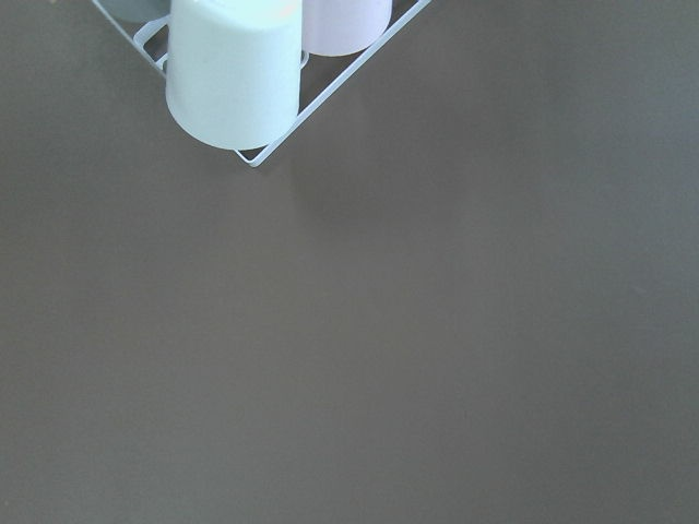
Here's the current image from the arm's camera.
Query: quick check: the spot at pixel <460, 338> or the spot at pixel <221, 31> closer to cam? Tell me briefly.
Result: The spot at pixel <221, 31>, by the look of it.
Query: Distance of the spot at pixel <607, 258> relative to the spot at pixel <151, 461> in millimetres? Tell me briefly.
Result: They're about 370 millimetres apart.
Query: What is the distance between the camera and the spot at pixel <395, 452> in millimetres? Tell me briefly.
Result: Estimated at 373 millimetres.
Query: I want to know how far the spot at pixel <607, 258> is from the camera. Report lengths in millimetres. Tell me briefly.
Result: 372 millimetres.
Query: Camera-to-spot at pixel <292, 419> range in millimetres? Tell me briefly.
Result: 377 millimetres from the camera.
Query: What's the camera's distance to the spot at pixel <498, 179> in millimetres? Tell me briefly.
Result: Its depth is about 377 millimetres.
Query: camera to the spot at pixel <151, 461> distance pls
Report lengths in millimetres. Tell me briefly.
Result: 380 millimetres or so.
